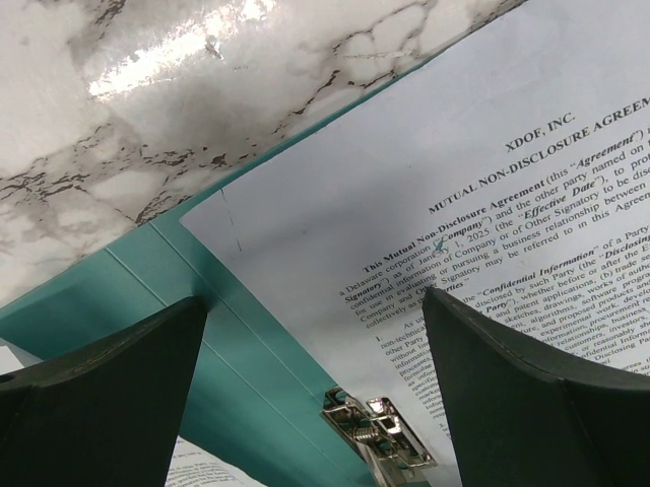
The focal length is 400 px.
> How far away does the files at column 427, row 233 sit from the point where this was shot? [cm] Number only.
13.5
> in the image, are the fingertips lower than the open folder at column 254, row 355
no
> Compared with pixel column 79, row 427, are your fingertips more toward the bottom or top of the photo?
top
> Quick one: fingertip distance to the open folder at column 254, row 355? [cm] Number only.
4.1
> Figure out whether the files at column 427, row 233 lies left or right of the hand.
right
